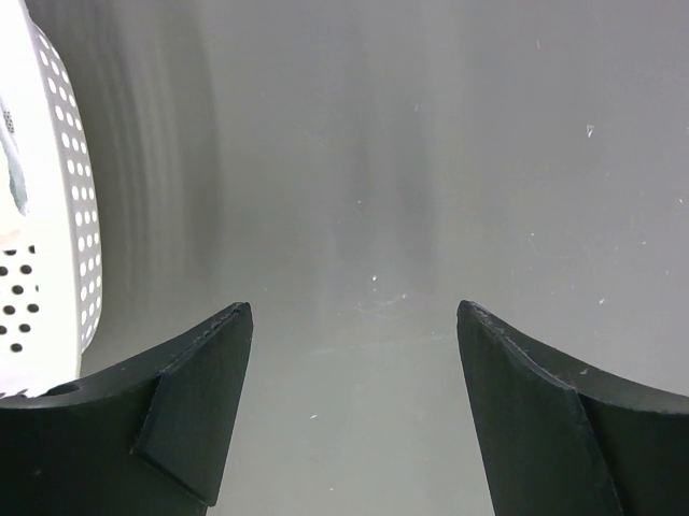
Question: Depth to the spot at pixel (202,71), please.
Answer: 22.2 centimeters.

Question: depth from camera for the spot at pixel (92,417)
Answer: 6.1 centimeters.

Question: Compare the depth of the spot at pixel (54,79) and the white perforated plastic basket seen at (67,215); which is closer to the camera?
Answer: The white perforated plastic basket seen at (67,215).

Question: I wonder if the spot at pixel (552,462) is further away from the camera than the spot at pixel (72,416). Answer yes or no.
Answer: Yes.

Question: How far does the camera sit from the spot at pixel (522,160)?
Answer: 24.8 centimeters.

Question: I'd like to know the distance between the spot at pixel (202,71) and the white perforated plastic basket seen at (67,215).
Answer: 11.7 centimeters.

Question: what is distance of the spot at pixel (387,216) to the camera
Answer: 24.4 centimeters.

